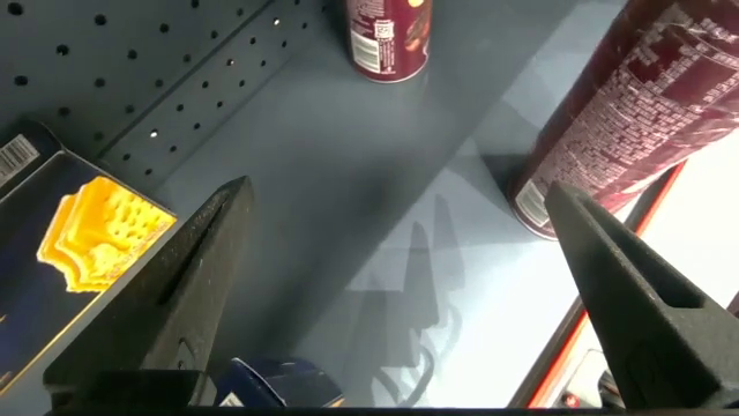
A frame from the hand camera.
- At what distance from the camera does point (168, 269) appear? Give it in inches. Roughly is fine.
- 3 inches
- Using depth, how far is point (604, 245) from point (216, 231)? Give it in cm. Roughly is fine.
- 10 centimeters
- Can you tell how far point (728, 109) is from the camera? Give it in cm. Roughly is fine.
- 12 centimeters
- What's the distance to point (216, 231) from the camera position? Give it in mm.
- 95 millimeters
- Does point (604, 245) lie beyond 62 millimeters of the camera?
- yes
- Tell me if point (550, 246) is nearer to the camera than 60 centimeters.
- yes
